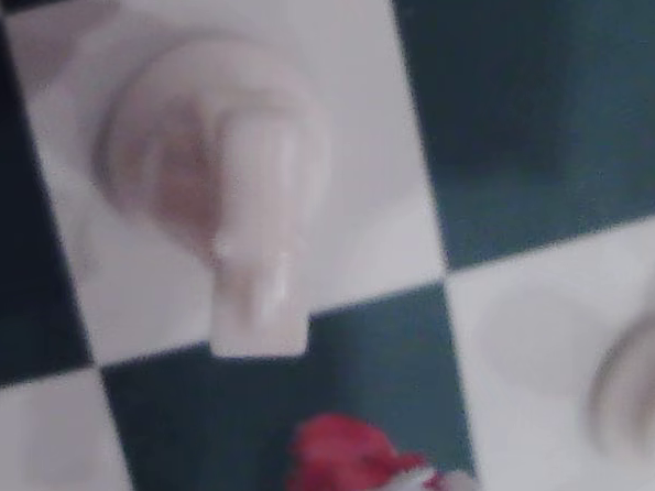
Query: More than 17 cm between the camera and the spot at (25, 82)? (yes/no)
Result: No
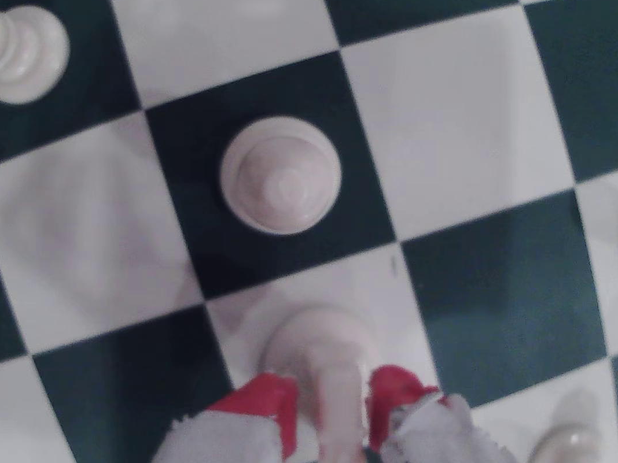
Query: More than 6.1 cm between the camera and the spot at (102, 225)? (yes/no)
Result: Yes
